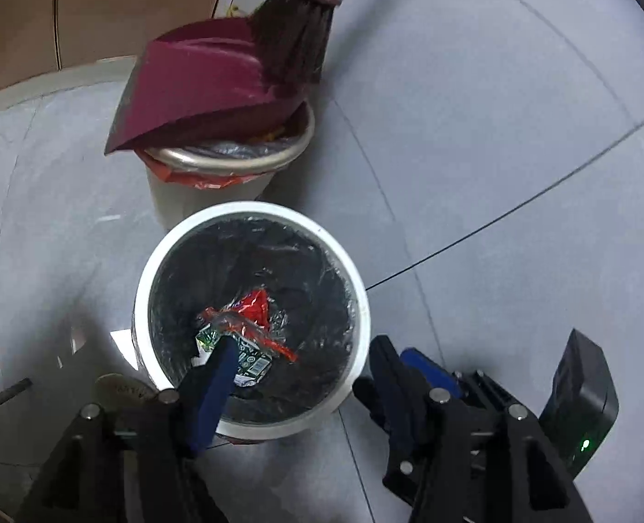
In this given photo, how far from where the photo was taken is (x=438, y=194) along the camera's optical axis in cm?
28.4

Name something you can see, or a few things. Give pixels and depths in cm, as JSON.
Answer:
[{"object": "white bin", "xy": [357, 288], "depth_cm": 32.6}, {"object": "red wrapper", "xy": [258, 304], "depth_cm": 42.2}, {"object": "green packet", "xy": [253, 361], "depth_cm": 38.2}, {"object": "maroon dustpan", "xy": [198, 90], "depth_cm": 28.0}, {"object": "broom", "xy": [299, 34], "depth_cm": 20.2}]

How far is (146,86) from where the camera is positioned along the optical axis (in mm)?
258

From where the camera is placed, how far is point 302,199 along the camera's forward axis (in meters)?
0.537

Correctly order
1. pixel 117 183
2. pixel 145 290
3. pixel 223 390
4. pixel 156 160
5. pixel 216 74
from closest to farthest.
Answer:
pixel 223 390
pixel 145 290
pixel 156 160
pixel 216 74
pixel 117 183

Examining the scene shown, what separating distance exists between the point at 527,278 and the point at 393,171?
0.204 meters

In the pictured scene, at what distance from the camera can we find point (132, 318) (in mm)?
421

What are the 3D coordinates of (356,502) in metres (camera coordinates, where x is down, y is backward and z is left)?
(0.536, -0.458, -0.087)

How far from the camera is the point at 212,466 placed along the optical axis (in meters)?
0.384

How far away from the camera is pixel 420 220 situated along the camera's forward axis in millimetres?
313

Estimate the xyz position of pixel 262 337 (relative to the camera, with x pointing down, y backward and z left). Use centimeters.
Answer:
(11.1, -39.9, 8.6)

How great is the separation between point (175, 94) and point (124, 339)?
1.346ft

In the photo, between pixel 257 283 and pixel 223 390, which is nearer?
pixel 223 390

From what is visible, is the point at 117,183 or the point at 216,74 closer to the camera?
the point at 216,74

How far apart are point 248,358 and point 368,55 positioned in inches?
18.37

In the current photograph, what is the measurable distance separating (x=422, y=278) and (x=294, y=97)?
0.258 m

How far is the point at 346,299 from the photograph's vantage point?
33.1cm

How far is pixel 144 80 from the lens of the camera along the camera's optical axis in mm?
261
